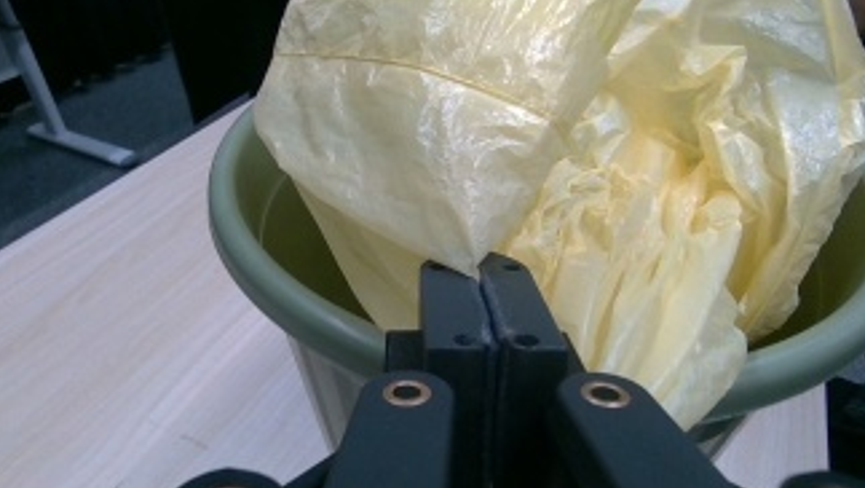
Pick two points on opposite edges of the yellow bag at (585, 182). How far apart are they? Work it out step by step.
True size ~ 12.6 cm
Edges: (295, 182), (855, 182)
Apparent size = 855 - 295 = 560 px
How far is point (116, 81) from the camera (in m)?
2.50
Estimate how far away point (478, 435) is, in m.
0.08
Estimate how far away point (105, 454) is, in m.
0.33
